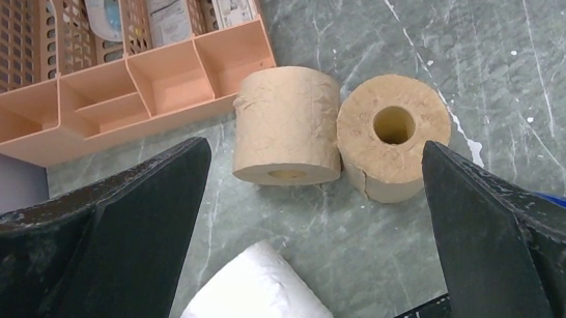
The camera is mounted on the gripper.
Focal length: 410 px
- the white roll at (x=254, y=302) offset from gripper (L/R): Left 0.067 m
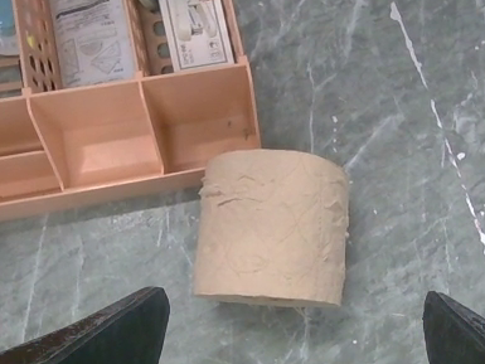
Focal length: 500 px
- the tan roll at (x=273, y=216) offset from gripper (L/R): Left 0.031 m
